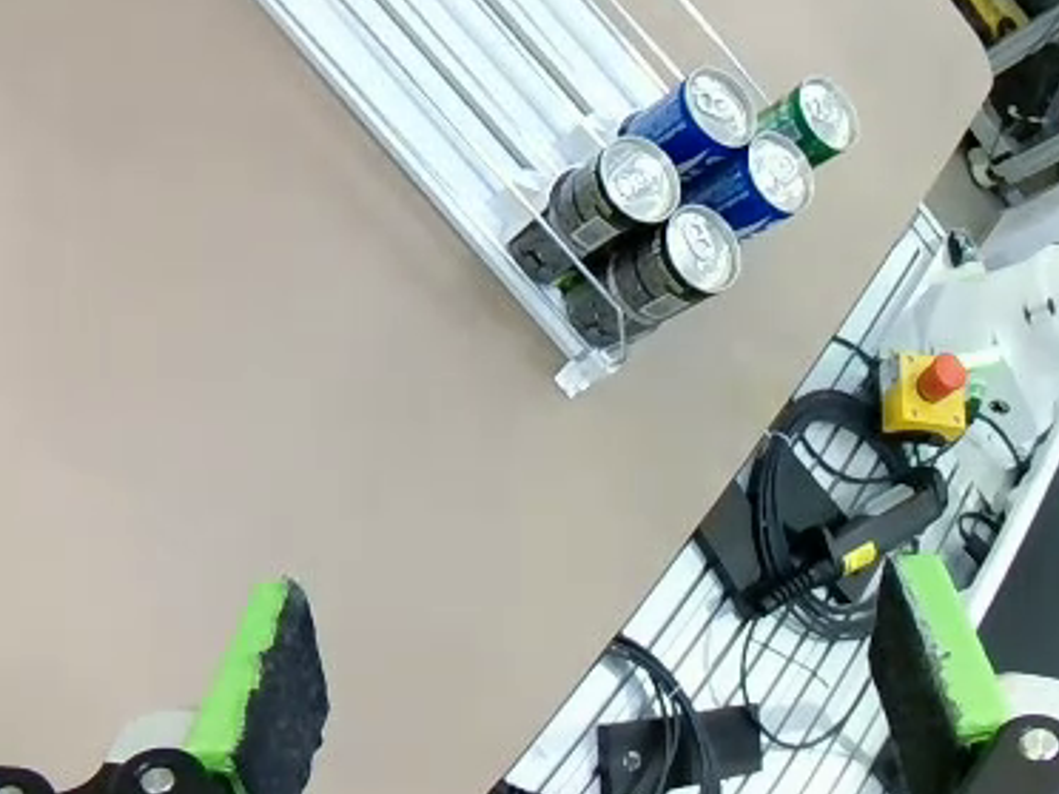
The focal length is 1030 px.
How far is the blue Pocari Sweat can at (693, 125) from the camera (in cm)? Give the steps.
True span ≈ 5.0 cm
Endpoints: (669, 91), (719, 161)
Span in the image = √((719 − 669)² + (161 − 91)²) = 86 px
Depth = focal length × true span / span in the image = 1030 × 5.0 / 86 = 59.9 cm
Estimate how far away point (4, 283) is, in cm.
49.7
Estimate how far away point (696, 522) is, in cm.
66.1
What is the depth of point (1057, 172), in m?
2.55
